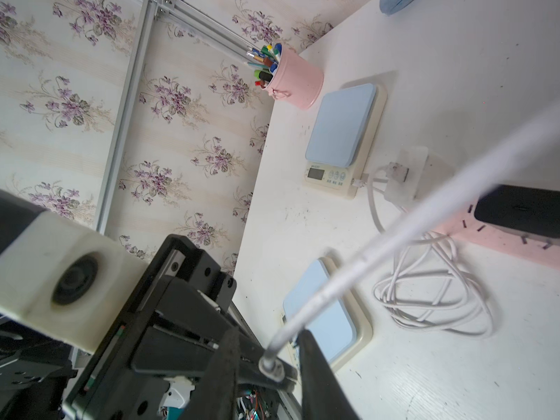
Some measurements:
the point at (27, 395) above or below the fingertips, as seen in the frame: Below.
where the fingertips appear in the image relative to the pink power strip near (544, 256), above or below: Below.
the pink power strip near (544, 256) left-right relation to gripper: Right.
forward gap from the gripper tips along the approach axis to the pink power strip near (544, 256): 9 centimeters.
